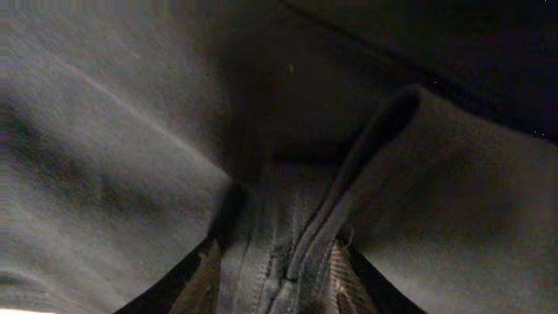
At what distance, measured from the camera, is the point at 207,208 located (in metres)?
0.089

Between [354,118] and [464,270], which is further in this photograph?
[464,270]

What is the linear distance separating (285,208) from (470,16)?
0.233ft

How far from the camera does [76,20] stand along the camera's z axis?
67mm

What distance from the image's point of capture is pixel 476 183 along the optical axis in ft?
0.281

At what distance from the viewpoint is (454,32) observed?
0.232 ft

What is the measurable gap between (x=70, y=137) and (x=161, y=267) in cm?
5.1

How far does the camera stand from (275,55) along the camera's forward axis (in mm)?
71

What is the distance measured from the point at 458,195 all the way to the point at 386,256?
1.20 inches

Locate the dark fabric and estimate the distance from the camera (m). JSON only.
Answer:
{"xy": [288, 254], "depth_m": 0.095}

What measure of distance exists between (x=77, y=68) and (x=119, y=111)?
0.56 inches

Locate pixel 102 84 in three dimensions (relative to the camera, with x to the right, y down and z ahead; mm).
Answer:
(-46, -19, 73)

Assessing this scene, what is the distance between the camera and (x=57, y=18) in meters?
0.067

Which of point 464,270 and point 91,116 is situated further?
point 464,270

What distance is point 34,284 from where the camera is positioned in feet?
0.323

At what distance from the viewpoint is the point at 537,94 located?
0.077 meters

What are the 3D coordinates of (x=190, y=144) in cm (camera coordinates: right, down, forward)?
(-2.5, -0.3, 8.1)
